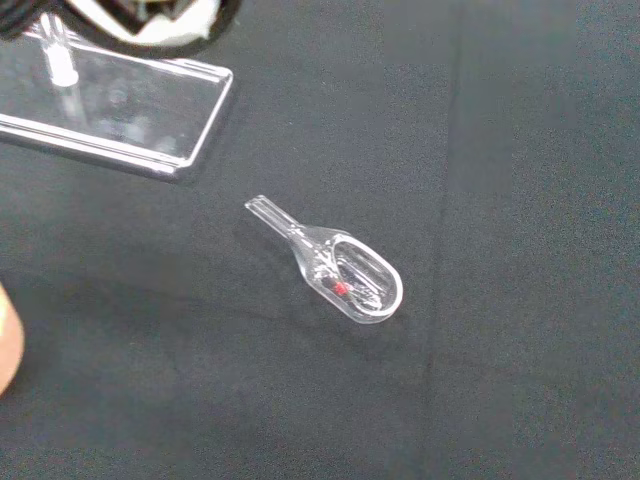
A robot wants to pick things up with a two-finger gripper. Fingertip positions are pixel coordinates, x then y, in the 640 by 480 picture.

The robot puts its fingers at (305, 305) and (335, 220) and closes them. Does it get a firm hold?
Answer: Yes

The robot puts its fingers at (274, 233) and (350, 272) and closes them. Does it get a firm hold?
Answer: No

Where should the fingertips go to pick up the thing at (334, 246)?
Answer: [[286, 289], [365, 234]]

